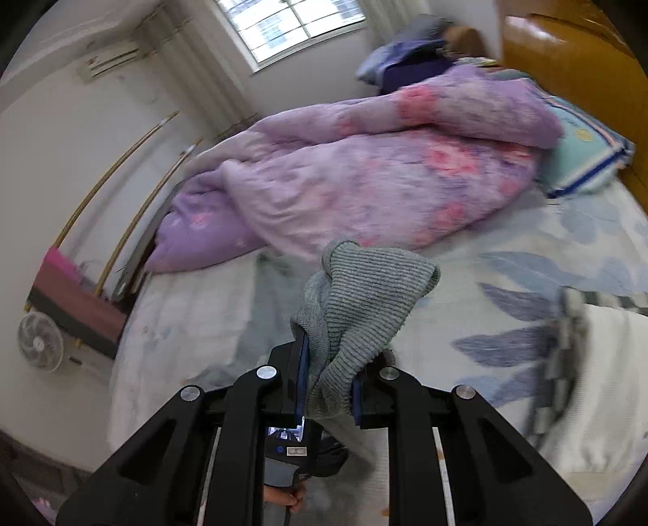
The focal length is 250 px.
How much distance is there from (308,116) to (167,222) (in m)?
0.83

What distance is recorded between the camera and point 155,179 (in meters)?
2.07

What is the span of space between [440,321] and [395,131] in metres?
0.47

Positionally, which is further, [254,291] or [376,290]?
[254,291]

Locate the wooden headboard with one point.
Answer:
(575, 61)

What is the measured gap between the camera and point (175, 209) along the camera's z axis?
109.5 cm

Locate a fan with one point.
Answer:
(39, 340)

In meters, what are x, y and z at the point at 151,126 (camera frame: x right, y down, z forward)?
(-1.908, -1.517, 1.980)

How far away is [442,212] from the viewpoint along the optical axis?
460 millimetres

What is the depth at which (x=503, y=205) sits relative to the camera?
0.47m

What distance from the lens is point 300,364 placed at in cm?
7.8

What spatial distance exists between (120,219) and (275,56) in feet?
7.78

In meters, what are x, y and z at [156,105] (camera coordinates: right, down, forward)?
(-1.949, -1.851, 1.999)

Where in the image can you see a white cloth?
[608,384]

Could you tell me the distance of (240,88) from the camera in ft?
7.40

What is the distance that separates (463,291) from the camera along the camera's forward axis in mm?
432

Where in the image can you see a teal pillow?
(583, 154)

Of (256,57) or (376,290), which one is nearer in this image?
(376,290)

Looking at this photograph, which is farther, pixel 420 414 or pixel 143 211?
pixel 143 211

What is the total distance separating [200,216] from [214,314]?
474 mm

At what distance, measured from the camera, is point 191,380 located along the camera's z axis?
56.9 centimetres
